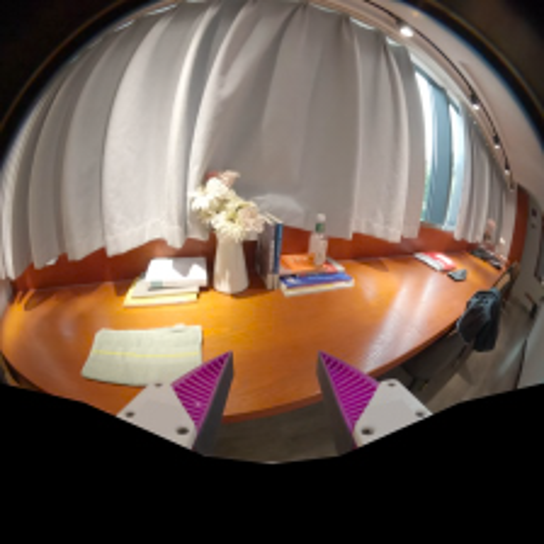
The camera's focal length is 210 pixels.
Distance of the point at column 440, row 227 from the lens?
I'd estimate 122.8 centimeters.

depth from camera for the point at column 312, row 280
Approximately 79.0 centimeters.

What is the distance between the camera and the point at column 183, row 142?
49.5 centimeters from the camera.

